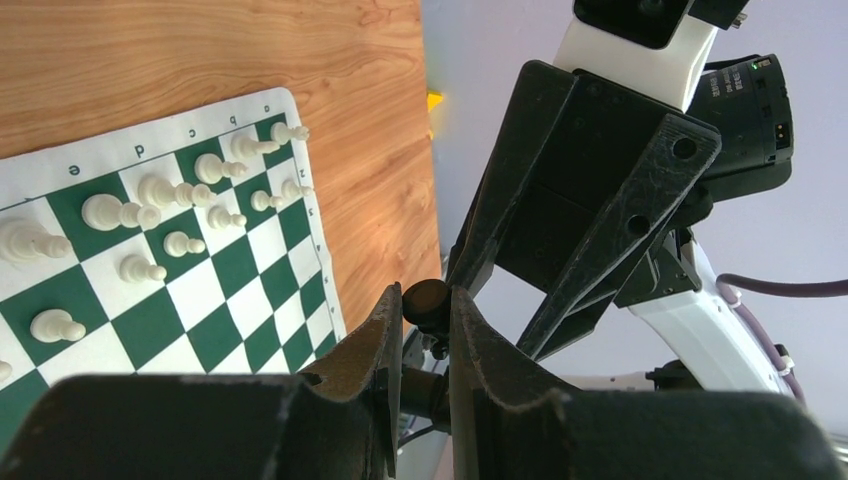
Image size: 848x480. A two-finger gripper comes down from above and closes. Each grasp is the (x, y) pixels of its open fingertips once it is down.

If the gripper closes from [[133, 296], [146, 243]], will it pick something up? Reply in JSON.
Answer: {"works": true}

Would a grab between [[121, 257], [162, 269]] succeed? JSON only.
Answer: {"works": true}

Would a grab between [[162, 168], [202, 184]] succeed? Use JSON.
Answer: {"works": false, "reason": "misses"}

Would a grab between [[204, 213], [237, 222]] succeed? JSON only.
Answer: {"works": true}

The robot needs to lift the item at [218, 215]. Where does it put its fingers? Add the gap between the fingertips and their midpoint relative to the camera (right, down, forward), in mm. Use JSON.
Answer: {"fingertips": [[210, 246], [229, 187]], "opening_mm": 43, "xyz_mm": [-145, -19, 296]}

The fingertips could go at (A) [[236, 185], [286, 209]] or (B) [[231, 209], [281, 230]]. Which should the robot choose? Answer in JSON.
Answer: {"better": "A", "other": "misses"}

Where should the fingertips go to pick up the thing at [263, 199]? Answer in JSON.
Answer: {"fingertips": [[236, 207], [283, 189]]}

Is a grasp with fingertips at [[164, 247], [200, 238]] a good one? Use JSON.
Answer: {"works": true}

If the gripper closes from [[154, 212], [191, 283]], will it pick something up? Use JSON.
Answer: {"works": false, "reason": "blocked"}

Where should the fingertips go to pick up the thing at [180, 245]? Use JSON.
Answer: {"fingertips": [[174, 226], [183, 263]]}

